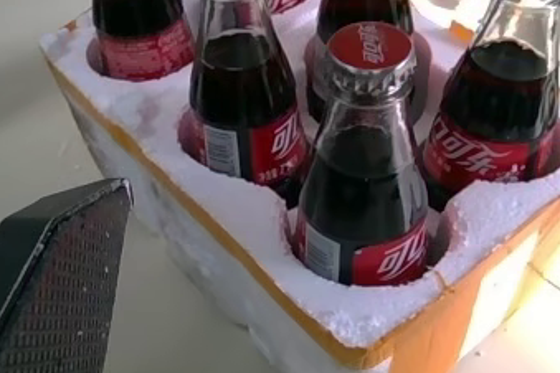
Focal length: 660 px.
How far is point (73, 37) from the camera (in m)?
0.343
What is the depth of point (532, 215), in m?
0.230
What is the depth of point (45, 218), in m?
0.079
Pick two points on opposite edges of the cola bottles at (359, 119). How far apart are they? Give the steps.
Physical span: about 8.7 cm
Endpoints: (359, 23), (359, 284)
Apparent span = 284 - 23 = 261 px
